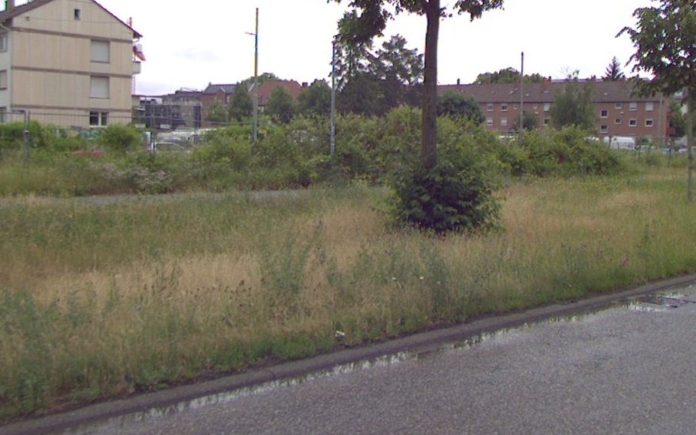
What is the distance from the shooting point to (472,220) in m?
12.3

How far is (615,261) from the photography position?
9.06 metres

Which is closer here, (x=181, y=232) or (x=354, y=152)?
(x=181, y=232)

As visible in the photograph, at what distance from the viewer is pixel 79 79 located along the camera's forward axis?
193ft

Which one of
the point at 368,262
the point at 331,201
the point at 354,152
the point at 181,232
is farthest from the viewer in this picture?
the point at 354,152

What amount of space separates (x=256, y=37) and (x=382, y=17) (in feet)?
104

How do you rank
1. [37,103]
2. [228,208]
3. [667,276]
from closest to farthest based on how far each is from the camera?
[667,276], [228,208], [37,103]

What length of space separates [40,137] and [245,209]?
27.3m

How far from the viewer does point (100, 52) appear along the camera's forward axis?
60.1m

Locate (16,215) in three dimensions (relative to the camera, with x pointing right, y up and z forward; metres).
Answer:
(-5.17, 0.03, 11.83)

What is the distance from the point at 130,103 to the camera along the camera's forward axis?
62.2 meters

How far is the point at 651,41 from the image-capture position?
19443 millimetres

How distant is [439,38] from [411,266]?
6.28 m

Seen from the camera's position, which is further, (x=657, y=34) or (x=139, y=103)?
(x=139, y=103)

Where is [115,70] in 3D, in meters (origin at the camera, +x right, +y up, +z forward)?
(-18.94, 11.48, 60.98)

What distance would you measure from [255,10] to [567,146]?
20228mm

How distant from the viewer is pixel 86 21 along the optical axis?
193 ft

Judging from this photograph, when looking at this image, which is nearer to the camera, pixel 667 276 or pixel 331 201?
pixel 667 276

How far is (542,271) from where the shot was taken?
8.21 m

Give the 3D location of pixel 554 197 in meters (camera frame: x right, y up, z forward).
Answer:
(5.14, 0.50, 19.39)

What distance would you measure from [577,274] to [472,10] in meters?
6.93

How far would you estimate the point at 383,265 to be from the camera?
789cm

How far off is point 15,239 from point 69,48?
52081 mm
